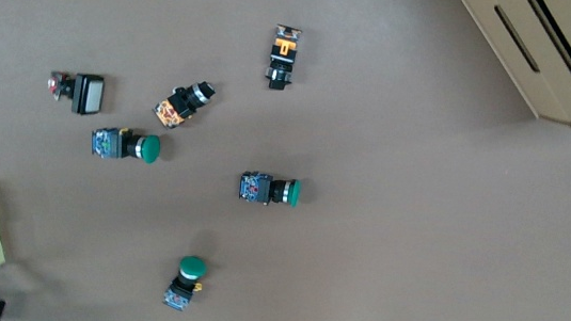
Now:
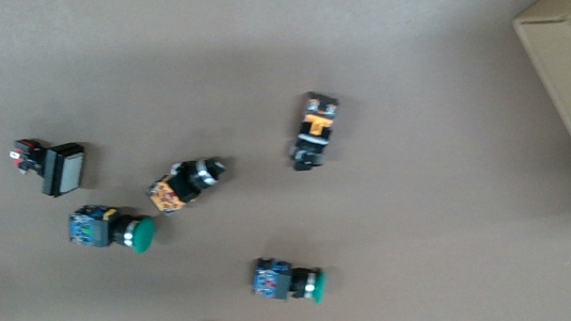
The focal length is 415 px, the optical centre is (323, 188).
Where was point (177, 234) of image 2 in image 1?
[178, 151]
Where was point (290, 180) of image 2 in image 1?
[268, 101]
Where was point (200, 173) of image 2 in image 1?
[195, 92]
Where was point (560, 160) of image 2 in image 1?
[490, 78]
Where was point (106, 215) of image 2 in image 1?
[120, 131]
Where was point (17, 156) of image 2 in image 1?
[53, 83]
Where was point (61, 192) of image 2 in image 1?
[86, 111]
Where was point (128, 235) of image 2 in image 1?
[138, 147]
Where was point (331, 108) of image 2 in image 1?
[294, 32]
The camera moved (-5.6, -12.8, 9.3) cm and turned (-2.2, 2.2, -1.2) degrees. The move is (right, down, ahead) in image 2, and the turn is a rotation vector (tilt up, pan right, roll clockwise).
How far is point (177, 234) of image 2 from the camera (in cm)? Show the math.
In image 1: (178, 151)
Lens distortion: small
Without the rotation = (178, 151) rotated by (2.2, -2.2, 1.2) degrees = (160, 131)
Disparity in y = 131 - 234 = -103 px
Pixels from centre = 131 - 188 = -57 px
Depth = (focal length * move down - pixels from centre * move ahead) / disparity = (415 * (-12.8) - (-57) * 9.3) / (-103) = (-5312 - (-530.1)) / (-103) = -4781.9 / (-103) = 46.4 cm
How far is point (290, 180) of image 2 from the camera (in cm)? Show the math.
In image 1: (268, 101)
Lens distortion: small
Without the rotation = (268, 101) rotated by (2.2, -2.2, 1.2) degrees = (253, 82)
Disparity in y = 82 - 180 = -98 px
Pixels from centre = 82 - 188 = -106 px
Depth = (focal length * move down - pixels from centre * move ahead) / disparity = (415 * (-12.8) - (-106) * 9.3) / (-98) = (-5312 - (-985.8)) / (-98) = -4326.2 / (-98) = 44.1 cm
